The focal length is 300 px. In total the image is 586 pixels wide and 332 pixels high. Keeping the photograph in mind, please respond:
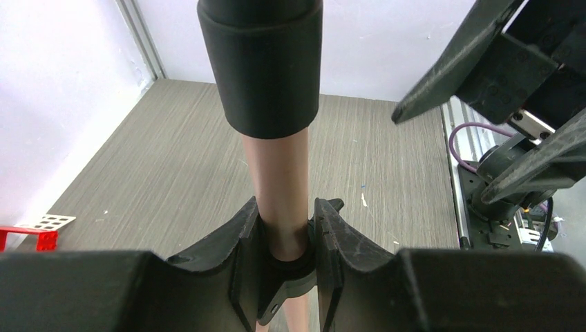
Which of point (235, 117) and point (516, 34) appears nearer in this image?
point (235, 117)

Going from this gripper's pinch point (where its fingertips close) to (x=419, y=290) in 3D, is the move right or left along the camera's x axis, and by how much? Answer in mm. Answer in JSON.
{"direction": "right", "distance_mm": 17}

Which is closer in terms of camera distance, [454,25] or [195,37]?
[454,25]

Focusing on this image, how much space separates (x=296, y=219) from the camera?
11.3 cm

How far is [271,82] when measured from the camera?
0.069 meters

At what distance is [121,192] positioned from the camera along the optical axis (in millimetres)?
549

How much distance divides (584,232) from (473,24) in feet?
1.625

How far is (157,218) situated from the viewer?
1.676 ft

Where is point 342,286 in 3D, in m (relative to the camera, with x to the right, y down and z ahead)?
(0.011, 0.026, 0.066)

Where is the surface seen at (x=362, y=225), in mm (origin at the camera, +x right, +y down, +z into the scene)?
(114, 94, 490)

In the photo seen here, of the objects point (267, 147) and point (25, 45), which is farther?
point (25, 45)

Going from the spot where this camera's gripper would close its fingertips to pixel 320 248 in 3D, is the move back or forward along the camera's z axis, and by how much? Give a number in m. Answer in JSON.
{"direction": "back", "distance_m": 0.039}

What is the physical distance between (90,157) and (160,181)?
0.180 m

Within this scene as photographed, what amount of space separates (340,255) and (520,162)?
0.416ft

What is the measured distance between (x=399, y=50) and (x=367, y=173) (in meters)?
0.280

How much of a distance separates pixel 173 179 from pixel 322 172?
28.3 cm

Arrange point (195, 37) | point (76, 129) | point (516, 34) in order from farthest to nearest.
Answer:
1. point (195, 37)
2. point (76, 129)
3. point (516, 34)

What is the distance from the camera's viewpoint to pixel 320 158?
584mm

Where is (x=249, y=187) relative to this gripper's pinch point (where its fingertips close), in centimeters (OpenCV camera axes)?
(-7.6, 1.7, 39.7)

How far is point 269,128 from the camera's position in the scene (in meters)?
0.079

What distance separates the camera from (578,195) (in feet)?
1.660

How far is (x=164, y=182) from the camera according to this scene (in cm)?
56.1

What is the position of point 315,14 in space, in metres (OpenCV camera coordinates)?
(0.005, -0.033, 0.064)

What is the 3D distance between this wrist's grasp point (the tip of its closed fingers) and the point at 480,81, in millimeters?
163

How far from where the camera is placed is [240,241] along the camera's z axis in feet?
0.295

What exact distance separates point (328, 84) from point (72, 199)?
0.581 meters

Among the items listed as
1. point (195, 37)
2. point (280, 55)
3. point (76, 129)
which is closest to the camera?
point (280, 55)
